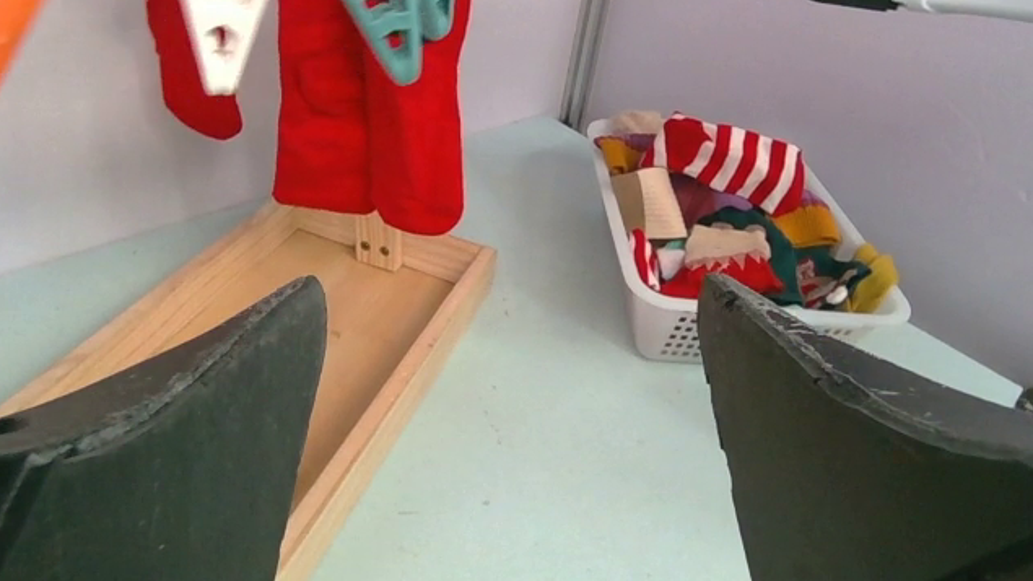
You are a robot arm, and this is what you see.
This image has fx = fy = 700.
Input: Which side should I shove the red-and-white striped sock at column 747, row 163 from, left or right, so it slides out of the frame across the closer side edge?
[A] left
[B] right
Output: [A]
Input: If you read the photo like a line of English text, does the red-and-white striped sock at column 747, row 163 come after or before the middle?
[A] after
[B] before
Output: [A]
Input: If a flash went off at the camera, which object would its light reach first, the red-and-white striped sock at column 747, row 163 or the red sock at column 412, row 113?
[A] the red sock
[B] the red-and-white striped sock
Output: [A]
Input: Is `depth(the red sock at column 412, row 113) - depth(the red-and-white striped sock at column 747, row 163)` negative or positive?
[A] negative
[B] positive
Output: [A]
